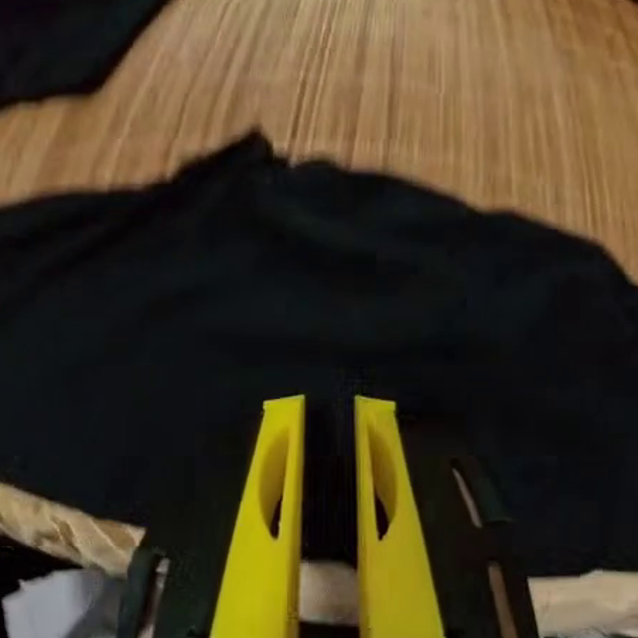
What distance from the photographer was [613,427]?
0.773 feet

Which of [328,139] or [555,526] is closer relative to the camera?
[555,526]

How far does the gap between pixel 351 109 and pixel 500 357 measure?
0.808 feet

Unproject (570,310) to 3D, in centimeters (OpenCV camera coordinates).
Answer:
(17.6, -1.4, 24.9)

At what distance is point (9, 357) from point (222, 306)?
0.21 m

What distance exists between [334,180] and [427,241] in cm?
8.2

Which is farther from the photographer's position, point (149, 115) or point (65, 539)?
point (149, 115)

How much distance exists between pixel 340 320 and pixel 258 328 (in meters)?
0.06

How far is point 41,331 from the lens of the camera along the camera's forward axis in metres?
0.29

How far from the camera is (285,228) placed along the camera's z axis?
0.28 meters

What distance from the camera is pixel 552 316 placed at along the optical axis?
24.8 centimetres

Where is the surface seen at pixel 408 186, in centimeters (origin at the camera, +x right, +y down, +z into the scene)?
(6.9, -10.7, 30.7)

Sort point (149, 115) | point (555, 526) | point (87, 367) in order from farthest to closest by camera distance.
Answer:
point (149, 115) > point (87, 367) > point (555, 526)

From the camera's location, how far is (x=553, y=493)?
235mm

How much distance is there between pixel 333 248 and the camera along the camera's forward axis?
0.908 ft

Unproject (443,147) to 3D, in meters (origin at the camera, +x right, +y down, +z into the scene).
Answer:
(0.103, -0.150, 0.321)

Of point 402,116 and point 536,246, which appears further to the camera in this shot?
point 402,116

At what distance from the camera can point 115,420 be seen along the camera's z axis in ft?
0.90

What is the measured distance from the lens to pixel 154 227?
0.982 feet

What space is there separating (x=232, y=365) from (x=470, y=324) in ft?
0.53

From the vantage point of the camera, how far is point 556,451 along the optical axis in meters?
0.24

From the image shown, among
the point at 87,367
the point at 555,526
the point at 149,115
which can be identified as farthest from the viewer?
the point at 149,115

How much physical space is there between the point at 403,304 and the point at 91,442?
0.845 ft
